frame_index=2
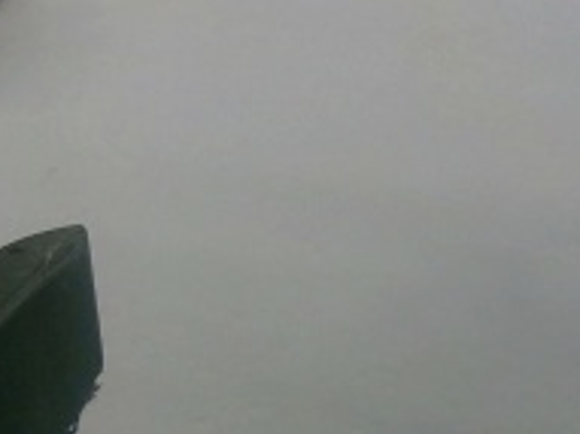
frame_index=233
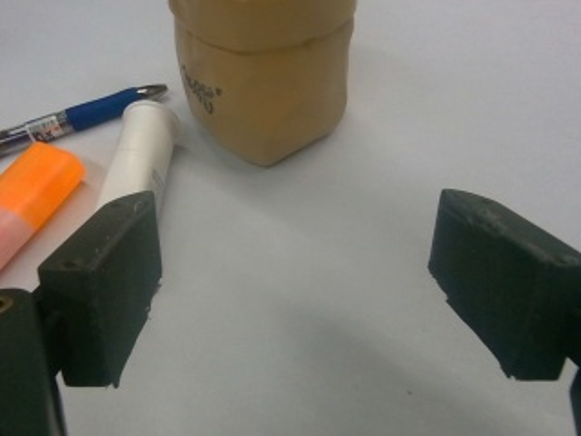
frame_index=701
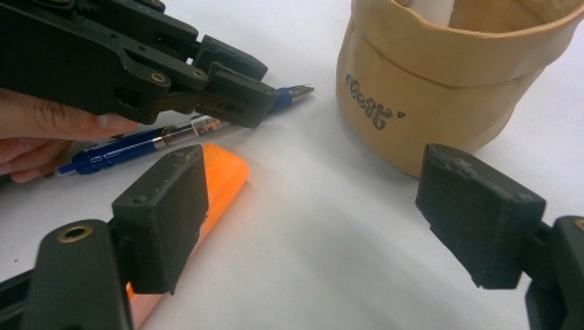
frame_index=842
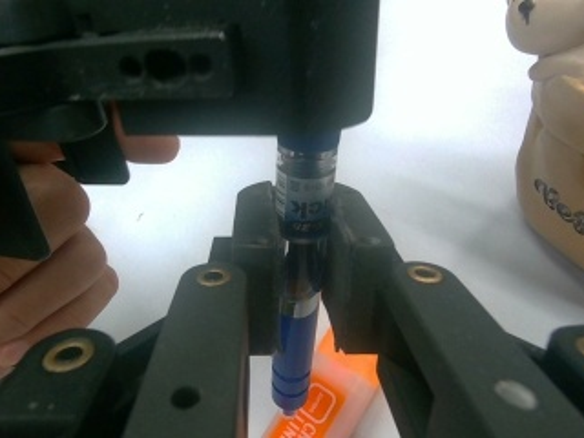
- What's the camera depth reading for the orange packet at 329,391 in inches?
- 5.7 in
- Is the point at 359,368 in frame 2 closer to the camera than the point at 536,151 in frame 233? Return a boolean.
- true
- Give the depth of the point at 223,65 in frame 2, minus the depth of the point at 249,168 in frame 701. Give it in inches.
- 2.3 in
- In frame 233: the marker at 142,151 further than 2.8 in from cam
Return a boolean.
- true
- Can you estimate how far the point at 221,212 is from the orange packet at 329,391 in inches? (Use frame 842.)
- 5.9 in
